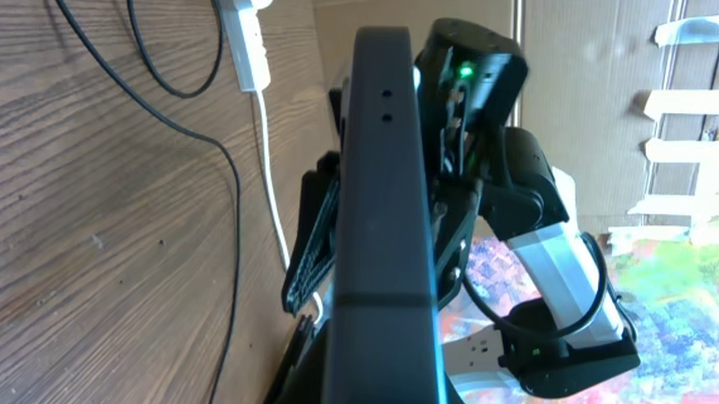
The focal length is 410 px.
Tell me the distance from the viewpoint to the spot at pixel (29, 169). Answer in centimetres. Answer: approx. 26.5 centimetres
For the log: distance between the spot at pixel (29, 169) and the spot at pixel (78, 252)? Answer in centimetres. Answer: approx. 6.8 centimetres
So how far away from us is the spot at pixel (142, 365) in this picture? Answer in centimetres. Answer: approx. 35.6 centimetres
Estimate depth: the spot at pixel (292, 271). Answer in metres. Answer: approx. 0.209 metres
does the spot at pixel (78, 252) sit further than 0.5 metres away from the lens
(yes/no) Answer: no
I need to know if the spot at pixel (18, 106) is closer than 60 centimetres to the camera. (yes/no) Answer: yes
